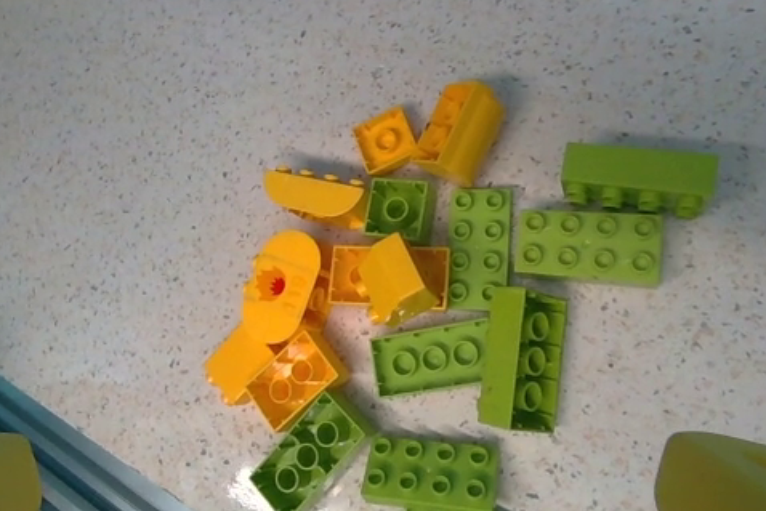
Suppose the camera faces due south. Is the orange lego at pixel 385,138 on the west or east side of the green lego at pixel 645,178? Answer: east
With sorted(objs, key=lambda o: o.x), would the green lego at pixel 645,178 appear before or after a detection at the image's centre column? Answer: after
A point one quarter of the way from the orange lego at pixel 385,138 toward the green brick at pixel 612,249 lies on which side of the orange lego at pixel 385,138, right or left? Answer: right
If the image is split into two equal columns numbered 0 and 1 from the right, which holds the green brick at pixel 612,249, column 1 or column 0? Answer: column 0
